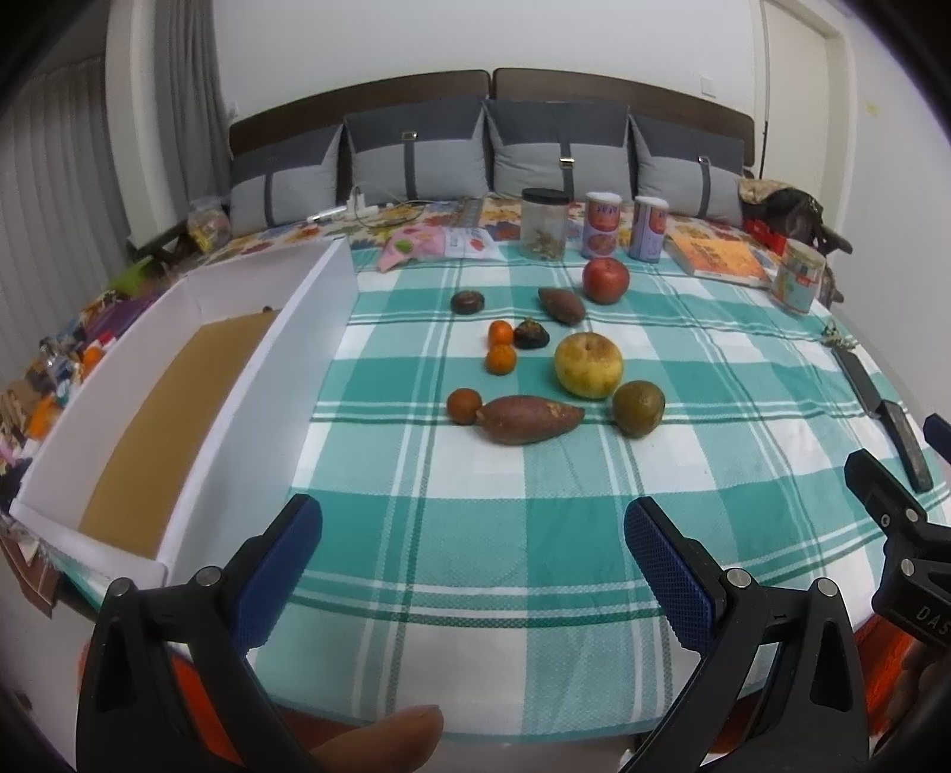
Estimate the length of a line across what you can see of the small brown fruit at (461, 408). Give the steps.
Actual size ≈ 3.2 cm
Endpoints: (455, 423), (470, 389)
Size in pixels = √((470 − 455)² + (423 − 389)²) = 37 px
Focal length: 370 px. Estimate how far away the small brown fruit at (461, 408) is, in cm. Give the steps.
Depth = focal length × actual size ÷ size in pixels = 370 × 3.2 ÷ 37 = 32.0 cm
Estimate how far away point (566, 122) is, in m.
1.076
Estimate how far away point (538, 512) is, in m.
0.258
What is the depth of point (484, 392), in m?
0.358
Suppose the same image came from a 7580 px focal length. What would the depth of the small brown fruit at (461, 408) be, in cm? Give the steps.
Depth = focal length × actual size ÷ size in pixels = 7580 × 3.2 ÷ 37 = 655.6 cm
